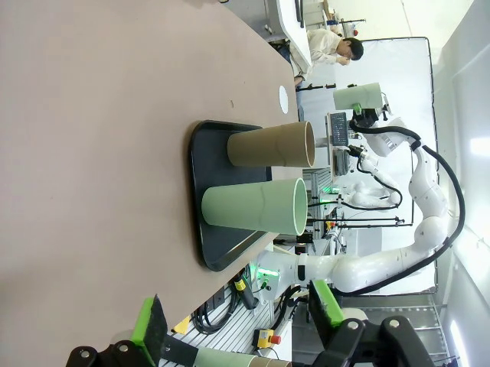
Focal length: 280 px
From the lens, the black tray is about 51.6 centimeters away.
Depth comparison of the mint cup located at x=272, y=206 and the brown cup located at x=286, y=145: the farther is the brown cup.
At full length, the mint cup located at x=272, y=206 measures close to 17.4 centimeters.
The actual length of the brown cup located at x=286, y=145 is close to 16.9 centimeters.
